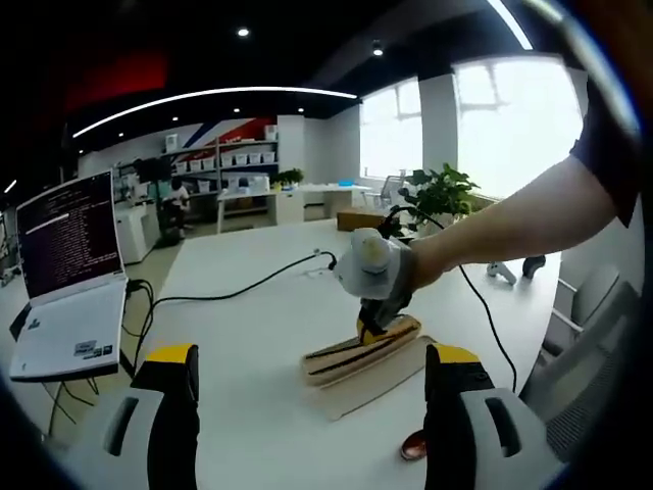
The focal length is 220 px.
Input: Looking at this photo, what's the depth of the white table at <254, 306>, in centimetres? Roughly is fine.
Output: 48 centimetres
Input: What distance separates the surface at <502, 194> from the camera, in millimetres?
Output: 1814 millimetres
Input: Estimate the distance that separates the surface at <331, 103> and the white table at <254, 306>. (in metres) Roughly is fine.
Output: 6.28 metres
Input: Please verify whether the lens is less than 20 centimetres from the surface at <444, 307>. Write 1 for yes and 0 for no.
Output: 0
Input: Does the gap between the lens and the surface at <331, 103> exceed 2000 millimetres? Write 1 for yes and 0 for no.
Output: 1
